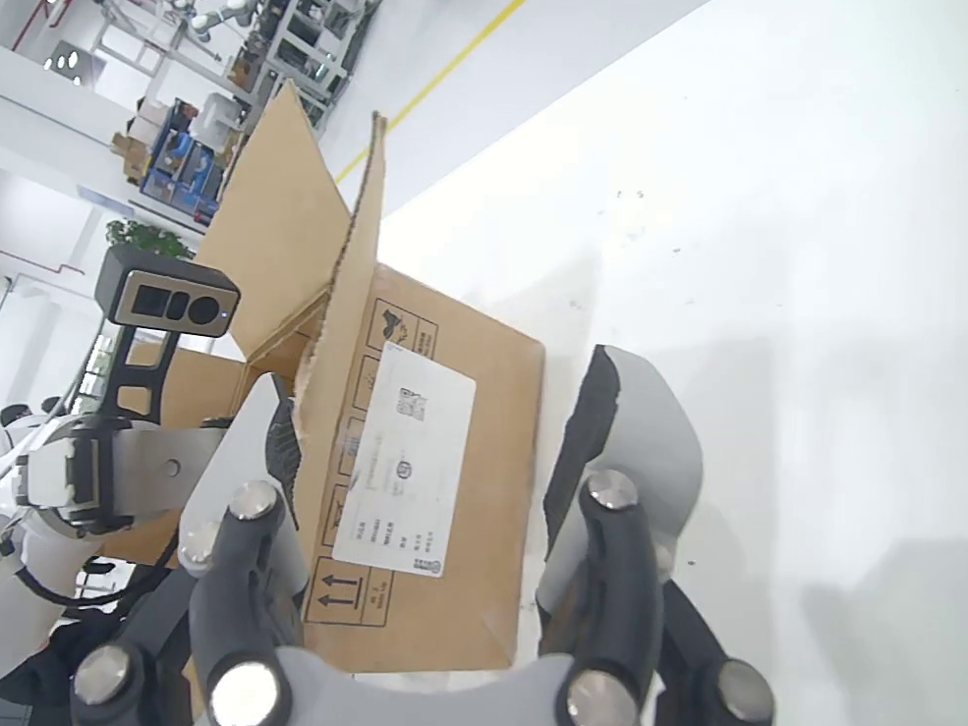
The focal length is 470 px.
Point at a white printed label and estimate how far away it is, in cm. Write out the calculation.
Pixel: (401, 490)
Edges: (385, 568), (436, 362)
Apparent size = √((436 - 385)² + (568 - 362)²) = 212 px
Physical size ≈ 12.4 cm
Depth = focal length × physical size / apparent size = 470 × 12.4 / 212 = 27.5 cm
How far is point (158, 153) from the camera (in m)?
4.43
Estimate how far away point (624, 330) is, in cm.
30.3
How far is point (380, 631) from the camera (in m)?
0.25
